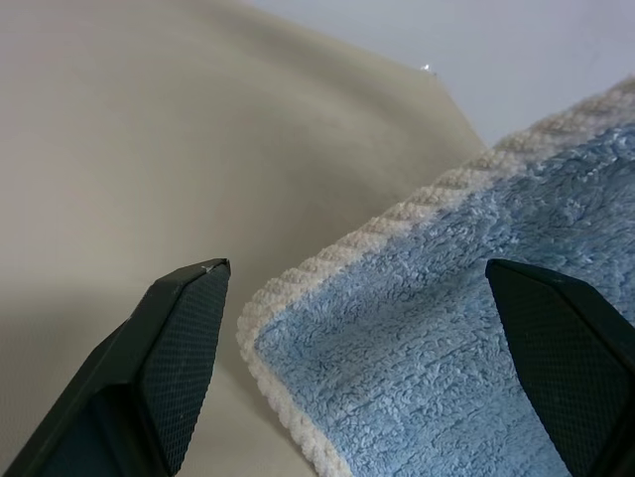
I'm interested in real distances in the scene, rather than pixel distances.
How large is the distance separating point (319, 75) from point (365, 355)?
1.151ft

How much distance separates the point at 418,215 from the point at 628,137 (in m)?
0.049

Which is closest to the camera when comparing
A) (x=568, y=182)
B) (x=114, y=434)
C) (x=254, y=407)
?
(x=114, y=434)

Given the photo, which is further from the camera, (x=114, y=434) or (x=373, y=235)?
(x=373, y=235)

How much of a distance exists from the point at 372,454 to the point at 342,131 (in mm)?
265

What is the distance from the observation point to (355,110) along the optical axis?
37.5 cm

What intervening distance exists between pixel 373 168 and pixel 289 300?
0.705 feet

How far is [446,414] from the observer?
0.417 feet

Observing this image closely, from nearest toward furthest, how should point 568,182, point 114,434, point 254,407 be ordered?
point 114,434, point 568,182, point 254,407

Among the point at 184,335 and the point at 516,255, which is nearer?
the point at 184,335

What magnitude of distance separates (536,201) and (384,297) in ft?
0.157

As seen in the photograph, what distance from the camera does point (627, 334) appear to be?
0.064 meters

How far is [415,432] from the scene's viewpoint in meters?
0.128

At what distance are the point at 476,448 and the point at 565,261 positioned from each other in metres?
0.070

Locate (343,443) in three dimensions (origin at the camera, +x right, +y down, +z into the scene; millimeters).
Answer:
(9, 66, 127)

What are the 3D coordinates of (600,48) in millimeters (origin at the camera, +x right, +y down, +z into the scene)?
(402, -273, 547)

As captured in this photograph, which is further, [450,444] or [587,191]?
[450,444]

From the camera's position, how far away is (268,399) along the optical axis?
0.123 metres

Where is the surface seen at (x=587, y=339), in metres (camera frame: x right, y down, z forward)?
(0.046, 0.017, 0.066)

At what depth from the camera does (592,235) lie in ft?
0.328

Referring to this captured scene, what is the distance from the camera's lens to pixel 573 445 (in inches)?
2.73

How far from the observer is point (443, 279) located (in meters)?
0.111

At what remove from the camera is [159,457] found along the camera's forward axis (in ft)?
0.208
